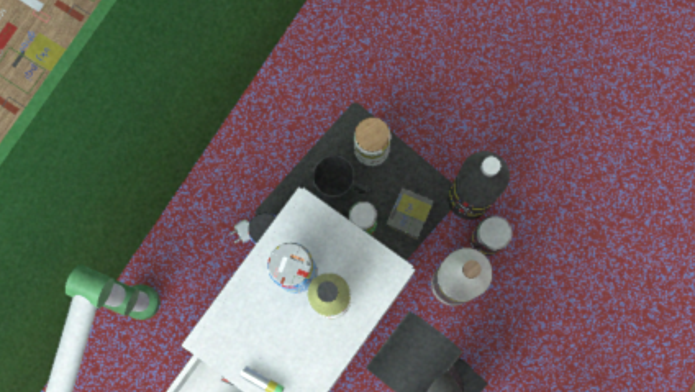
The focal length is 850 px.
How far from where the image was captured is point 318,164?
1698mm

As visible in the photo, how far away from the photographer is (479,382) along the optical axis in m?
1.552

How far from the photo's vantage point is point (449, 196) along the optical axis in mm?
1706

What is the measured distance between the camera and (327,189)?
1.758 metres

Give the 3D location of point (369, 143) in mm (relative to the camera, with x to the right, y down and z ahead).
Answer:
(43, -100, 1644)

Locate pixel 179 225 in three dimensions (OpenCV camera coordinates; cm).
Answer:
(-34.7, 6.2, 175.6)

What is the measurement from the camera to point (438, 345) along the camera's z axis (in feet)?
4.277

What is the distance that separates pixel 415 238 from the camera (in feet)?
5.698

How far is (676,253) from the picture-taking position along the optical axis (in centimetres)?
172.5

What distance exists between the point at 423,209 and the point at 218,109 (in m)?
0.593

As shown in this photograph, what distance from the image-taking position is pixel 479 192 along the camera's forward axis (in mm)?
1504

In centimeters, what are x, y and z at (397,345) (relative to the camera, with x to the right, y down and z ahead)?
(7.8, 23.2, 131.7)

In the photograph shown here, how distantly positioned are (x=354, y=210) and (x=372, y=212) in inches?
1.35

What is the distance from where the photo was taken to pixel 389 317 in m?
1.713
